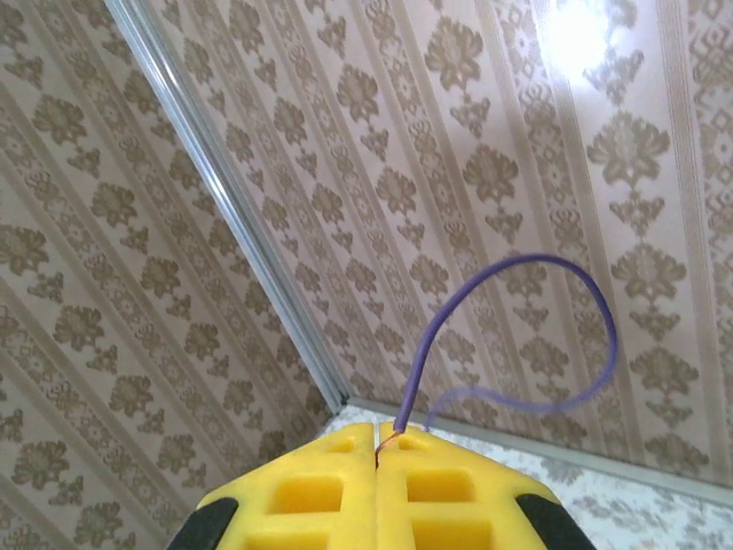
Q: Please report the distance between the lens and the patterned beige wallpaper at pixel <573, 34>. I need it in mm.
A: It's about 392 millimetres away.
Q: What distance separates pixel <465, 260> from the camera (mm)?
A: Estimated at 604 millimetres.
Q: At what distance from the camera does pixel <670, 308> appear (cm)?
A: 47.0 centimetres.
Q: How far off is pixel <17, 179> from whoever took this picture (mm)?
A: Roughly 611 millimetres.
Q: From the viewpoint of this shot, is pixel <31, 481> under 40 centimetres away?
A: No
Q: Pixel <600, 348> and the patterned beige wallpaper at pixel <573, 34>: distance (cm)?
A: My estimate is 35.8 centimetres.
